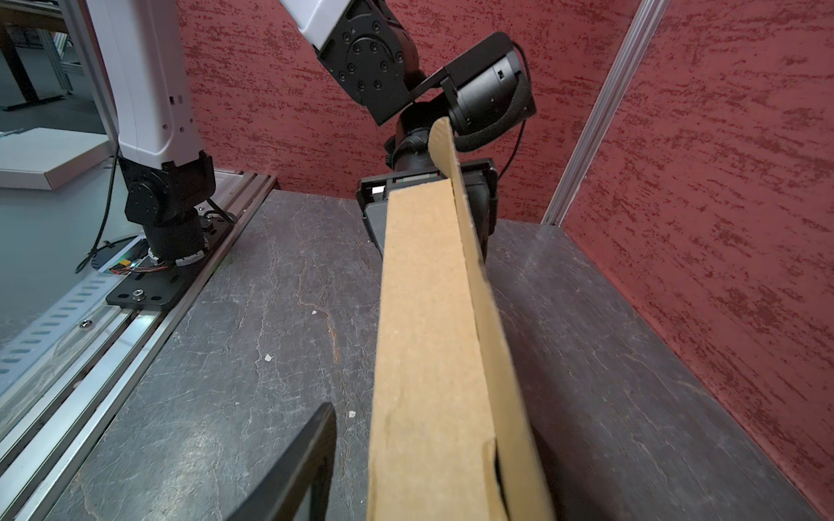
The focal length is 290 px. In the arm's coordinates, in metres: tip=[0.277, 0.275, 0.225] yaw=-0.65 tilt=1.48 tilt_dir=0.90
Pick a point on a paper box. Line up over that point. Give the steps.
Paper box: at (429, 337)
Going straight down, the gripper lands at: (408, 420)
Gap right in the image: about 0.004 m
Gap up in the image: about 0.015 m
Image right, in the arm's axes = (cos(yaw), sin(yaw)) = (cos(-0.65), sin(-0.65)) = (0.796, -0.605)
Image up, in the arm's axes = (-sin(yaw), cos(yaw)) = (0.605, 0.796)
Move = gap right * image right + gap up * image up = 0.004 * (0.796, -0.605) + 0.015 * (0.605, 0.796) = (0.012, 0.010) m
Target = tip + move = (0.277, 0.275) + (0.012, 0.010) = (0.289, 0.285) m
Length of the move = sqrt(0.012^2 + 0.010^2) = 0.016 m
Lined up to begin with (within 0.02 m)? 0.016 < 0.02, so yes
